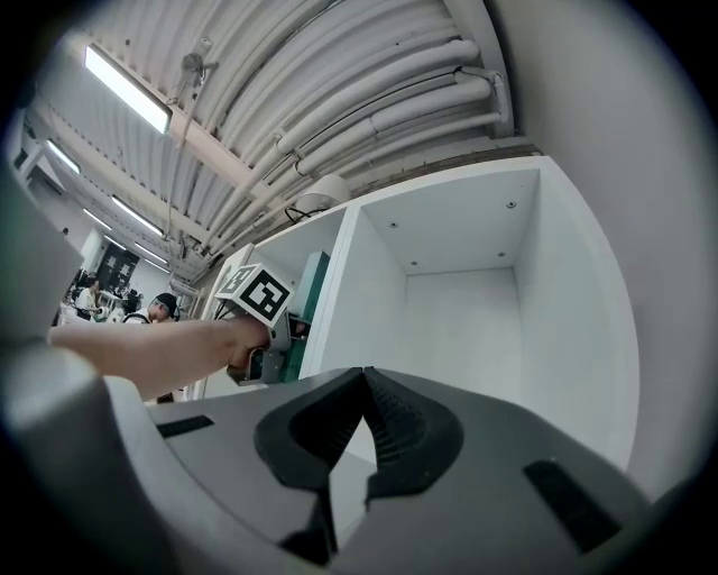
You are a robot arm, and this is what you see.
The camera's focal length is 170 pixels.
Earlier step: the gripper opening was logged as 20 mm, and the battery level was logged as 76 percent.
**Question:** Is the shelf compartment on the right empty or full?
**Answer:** It looks empty.

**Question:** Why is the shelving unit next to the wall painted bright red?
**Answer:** The shelving unit is actually white, not red.

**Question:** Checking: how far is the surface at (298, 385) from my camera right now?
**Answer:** about 78 millimeters

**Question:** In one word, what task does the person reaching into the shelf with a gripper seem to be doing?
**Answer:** Shelving

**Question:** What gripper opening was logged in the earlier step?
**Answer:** The gripper opening was logged as 20 mm.

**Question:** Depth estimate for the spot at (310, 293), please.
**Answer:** about 297 millimeters

